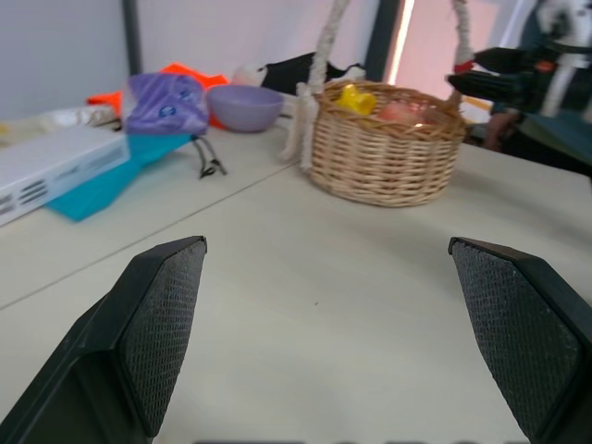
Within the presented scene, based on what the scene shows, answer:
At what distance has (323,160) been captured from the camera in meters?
0.43

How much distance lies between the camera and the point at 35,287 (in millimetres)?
263

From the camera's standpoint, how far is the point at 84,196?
0.36m

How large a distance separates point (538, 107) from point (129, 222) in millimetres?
415

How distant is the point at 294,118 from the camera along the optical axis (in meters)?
0.47

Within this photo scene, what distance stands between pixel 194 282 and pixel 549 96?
0.40m

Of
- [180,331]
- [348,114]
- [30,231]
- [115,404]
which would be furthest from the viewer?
[348,114]

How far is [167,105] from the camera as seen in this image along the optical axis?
536 mm

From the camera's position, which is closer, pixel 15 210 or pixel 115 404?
pixel 115 404

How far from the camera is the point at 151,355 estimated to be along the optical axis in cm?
6.8

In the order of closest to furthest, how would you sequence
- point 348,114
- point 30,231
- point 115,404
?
1. point 115,404
2. point 30,231
3. point 348,114

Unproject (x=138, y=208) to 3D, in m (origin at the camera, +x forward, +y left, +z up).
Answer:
(0.370, 0.160, 0.015)

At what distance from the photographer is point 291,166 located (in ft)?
1.62

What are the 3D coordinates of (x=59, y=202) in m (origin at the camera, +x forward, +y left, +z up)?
(0.356, 0.232, 0.021)

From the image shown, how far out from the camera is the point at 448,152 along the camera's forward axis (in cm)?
41.3

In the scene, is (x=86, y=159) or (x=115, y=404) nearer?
(x=115, y=404)

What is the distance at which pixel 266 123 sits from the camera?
1.959 feet

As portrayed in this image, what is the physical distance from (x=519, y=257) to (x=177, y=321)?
75 mm

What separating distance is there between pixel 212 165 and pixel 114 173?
0.384 feet

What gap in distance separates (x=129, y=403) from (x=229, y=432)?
0.15m

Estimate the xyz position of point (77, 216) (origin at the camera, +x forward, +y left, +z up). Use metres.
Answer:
(0.339, 0.204, 0.006)

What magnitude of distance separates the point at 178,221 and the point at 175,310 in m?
0.29

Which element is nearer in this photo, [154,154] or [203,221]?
[203,221]
